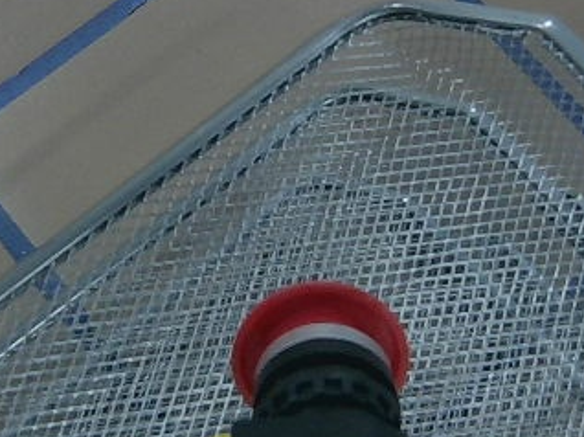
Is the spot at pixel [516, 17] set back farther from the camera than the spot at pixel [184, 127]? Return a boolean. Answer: false
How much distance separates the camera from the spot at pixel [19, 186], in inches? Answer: 14.7 inches
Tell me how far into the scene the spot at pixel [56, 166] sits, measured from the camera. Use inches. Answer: 14.8 inches
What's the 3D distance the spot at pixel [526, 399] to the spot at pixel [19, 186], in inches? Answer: 9.2 inches
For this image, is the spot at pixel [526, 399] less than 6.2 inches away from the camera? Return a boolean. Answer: false
